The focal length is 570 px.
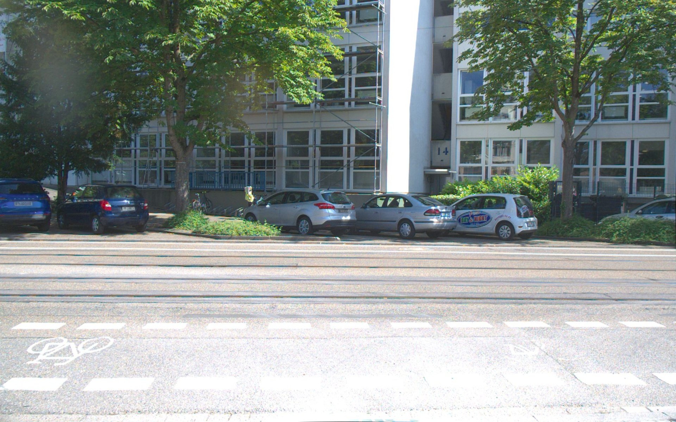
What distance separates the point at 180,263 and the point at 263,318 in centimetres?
506

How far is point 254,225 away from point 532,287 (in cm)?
998

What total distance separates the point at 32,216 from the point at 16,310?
11.6 metres

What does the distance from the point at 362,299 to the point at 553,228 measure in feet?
45.8

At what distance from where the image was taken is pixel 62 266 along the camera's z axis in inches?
416

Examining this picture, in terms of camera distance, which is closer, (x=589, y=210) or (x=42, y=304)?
(x=42, y=304)

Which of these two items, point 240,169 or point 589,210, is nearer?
point 589,210

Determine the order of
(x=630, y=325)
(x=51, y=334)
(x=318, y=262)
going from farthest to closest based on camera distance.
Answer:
(x=318, y=262)
(x=630, y=325)
(x=51, y=334)

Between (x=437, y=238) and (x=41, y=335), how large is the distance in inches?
556

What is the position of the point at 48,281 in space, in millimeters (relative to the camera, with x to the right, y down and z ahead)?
(-4660, 1109, 8978)

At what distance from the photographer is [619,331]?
255 inches

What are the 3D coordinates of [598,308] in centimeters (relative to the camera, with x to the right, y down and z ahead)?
(339, 129, 757)

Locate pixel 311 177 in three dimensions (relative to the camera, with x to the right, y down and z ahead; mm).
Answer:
(-1586, -1414, 27850)

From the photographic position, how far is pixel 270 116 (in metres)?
28.6

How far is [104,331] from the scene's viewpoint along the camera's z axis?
6.20 m

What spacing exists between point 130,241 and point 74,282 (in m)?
7.57

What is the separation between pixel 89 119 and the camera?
22838 mm

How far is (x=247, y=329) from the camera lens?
630cm

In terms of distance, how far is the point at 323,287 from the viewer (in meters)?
8.86

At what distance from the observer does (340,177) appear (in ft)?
89.6

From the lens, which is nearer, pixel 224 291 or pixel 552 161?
pixel 224 291

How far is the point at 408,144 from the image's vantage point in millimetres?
29281

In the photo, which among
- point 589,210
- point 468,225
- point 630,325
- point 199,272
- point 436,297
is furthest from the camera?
point 589,210
